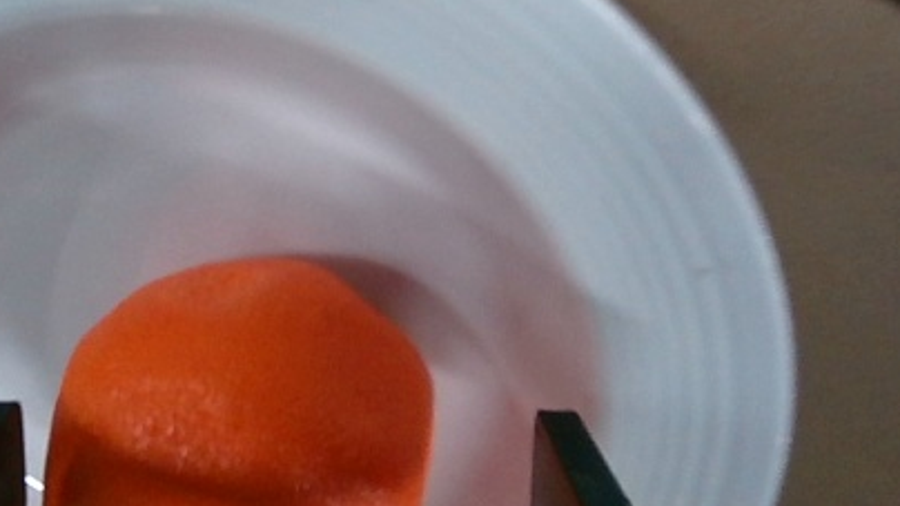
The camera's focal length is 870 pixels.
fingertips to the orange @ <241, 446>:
37 millimetres.
